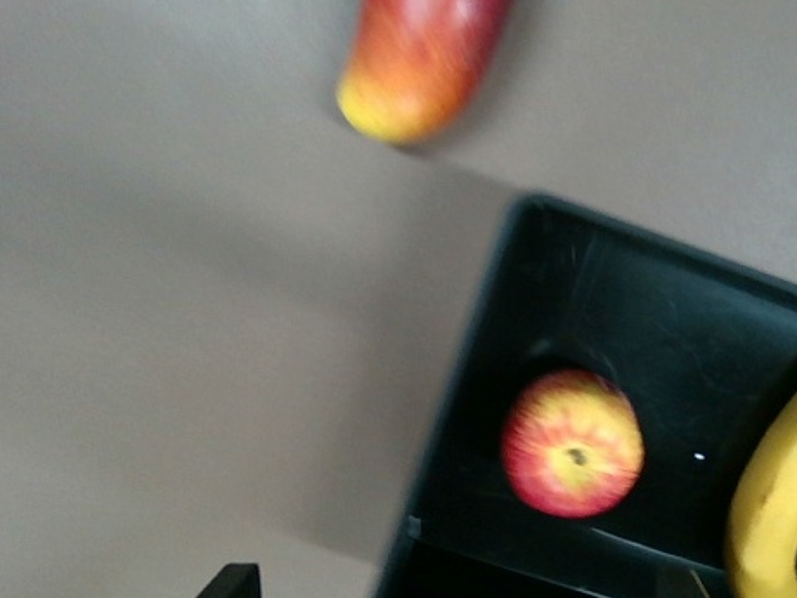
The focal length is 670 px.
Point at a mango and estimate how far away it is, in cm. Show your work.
Location: (434, 23)
Opposite edges: (361, 8), (496, 46)
Span in the image = √((496 - 361)² + (46 - 8)²) = 140 px
Actual span ≈ 6.2 cm
Distance = focal length · actual span / span in the image = 670 · 6.2 / 140 = 29.7 cm
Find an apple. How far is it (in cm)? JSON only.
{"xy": [572, 444], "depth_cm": 32.9}
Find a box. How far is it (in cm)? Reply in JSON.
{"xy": [635, 309], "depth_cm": 38.0}
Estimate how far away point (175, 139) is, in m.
0.359
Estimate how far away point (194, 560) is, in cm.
43.5
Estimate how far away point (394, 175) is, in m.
0.362
